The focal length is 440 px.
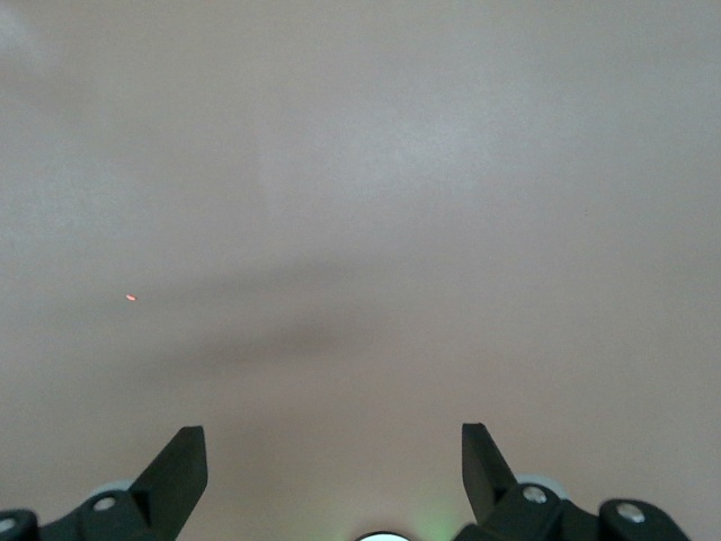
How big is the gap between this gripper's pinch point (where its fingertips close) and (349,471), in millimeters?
616

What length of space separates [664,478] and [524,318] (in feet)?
1.240

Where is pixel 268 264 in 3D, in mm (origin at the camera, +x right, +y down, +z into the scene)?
(-142, -12, 656)

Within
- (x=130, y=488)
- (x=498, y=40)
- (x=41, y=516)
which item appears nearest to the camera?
(x=130, y=488)

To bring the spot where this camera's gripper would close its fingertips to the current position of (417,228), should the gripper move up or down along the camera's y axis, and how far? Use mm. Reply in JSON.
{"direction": "up", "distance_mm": 125}

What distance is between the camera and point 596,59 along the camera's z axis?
60.6 cm

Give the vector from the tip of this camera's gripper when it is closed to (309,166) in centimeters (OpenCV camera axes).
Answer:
(-6.8, -21.3, 46.8)

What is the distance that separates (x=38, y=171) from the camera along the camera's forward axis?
0.630m

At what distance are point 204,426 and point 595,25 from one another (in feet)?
2.737

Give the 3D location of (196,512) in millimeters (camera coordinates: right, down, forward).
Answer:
(-282, 405, 730)

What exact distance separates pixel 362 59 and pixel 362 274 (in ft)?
1.002

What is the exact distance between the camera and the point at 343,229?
0.648 metres

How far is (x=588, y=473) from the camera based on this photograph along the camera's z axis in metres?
0.722

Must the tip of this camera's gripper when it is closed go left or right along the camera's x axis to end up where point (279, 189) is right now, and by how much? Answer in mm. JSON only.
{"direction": "left", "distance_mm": 111}

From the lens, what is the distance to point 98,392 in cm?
69.1

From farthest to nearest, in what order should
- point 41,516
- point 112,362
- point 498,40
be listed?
point 41,516 → point 112,362 → point 498,40

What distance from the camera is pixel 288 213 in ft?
2.110

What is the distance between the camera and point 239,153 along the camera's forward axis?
24.71 inches

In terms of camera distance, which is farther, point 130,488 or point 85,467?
point 85,467

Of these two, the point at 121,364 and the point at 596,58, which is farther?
the point at 121,364

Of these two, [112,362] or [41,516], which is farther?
[41,516]

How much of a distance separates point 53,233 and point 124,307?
148mm

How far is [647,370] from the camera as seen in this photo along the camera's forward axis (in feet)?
2.261

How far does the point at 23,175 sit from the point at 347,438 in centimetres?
63.1

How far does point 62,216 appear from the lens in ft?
2.106

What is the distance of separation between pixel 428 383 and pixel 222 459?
0.360m

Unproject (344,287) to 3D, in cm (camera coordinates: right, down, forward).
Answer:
(-2.9, 2.4, 66.3)
